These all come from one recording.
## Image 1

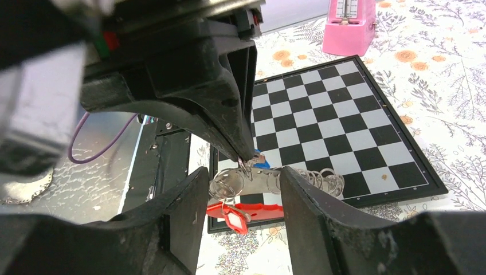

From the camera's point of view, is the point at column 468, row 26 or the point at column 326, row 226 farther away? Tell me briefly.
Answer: The point at column 468, row 26, I'd say.
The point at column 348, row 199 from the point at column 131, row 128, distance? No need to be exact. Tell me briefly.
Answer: Roughly 49 centimetres in a straight line.
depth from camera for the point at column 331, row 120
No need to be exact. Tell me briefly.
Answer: Around 42 centimetres.
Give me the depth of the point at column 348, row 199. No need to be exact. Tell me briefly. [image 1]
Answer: I'd say 33 centimetres.
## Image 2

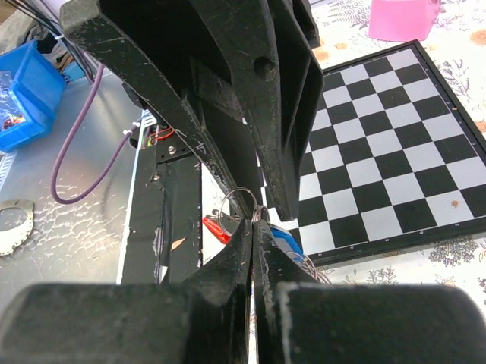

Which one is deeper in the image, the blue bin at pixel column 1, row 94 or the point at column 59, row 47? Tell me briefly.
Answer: The point at column 59, row 47, I'd say.
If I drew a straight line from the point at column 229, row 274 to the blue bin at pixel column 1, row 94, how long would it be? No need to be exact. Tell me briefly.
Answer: Approximately 85 centimetres.
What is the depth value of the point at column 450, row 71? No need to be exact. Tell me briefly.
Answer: About 46 centimetres from the camera.
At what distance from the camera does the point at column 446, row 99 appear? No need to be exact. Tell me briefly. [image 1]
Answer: 41 centimetres from the camera.
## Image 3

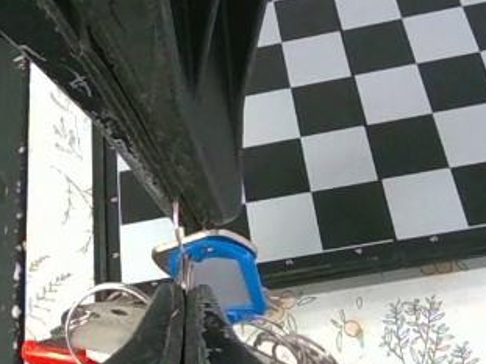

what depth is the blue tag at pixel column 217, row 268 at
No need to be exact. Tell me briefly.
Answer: That's 17 centimetres.
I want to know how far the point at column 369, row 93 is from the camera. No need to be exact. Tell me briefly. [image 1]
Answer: 43 centimetres.
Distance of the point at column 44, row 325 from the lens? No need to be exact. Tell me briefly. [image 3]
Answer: Maybe 37 centimetres.
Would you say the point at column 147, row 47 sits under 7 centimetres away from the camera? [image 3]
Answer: No.
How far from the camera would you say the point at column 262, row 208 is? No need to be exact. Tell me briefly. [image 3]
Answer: About 37 centimetres.
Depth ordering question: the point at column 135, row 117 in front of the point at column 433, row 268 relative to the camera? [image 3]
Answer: Yes.
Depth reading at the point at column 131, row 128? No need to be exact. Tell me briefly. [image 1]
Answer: Estimated at 58 centimetres.
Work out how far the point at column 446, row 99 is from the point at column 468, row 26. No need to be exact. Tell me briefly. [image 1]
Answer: It comes to 22 centimetres.
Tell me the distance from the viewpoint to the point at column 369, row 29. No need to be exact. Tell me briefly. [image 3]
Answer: I'd say 42 centimetres.
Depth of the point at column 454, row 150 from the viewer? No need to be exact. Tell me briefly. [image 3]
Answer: Estimated at 37 centimetres.
